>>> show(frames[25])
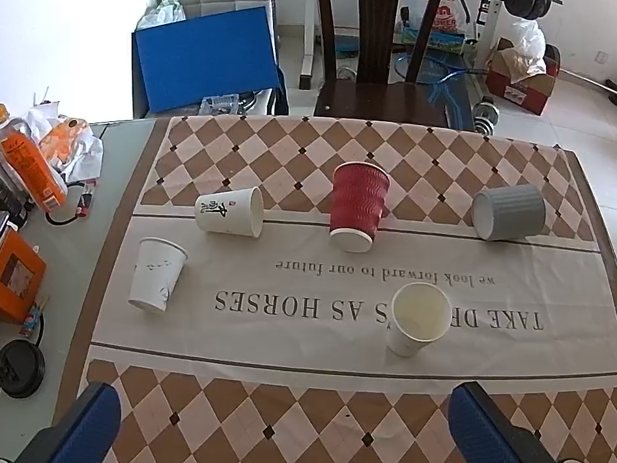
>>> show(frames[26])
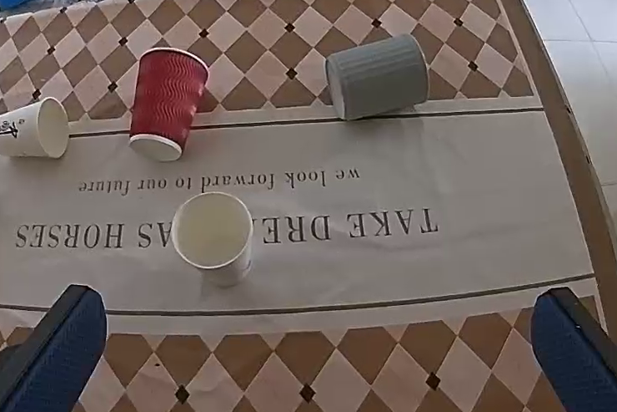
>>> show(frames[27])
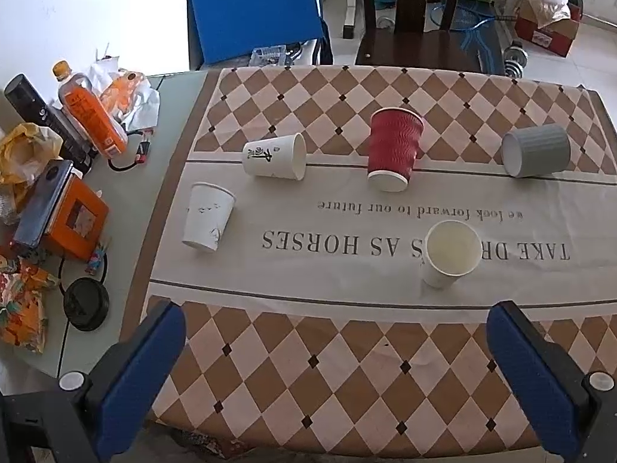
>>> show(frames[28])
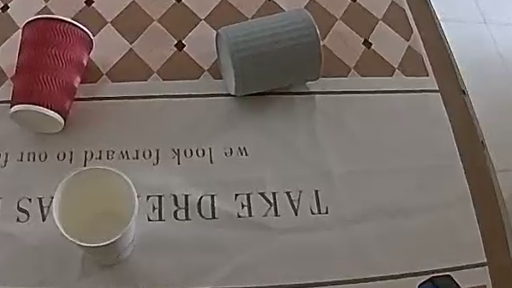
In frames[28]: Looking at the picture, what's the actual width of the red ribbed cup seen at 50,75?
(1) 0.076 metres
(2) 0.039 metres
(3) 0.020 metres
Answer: (1) 0.076 metres
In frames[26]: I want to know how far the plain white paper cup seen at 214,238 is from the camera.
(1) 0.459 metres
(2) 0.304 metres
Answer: (1) 0.459 metres
